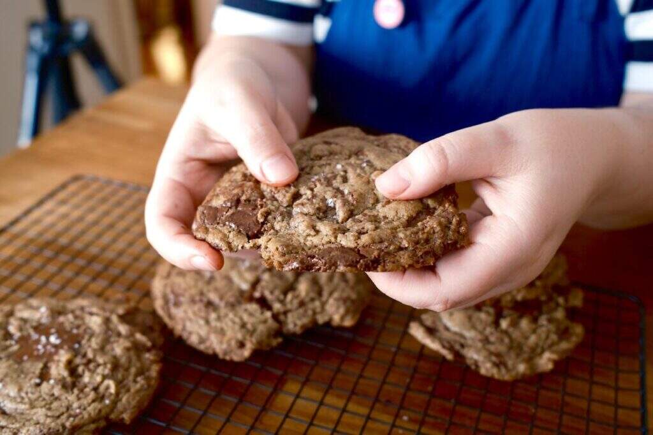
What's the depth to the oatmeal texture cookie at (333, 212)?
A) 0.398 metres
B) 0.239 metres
A
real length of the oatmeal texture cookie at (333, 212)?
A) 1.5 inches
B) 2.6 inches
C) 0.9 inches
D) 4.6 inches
D
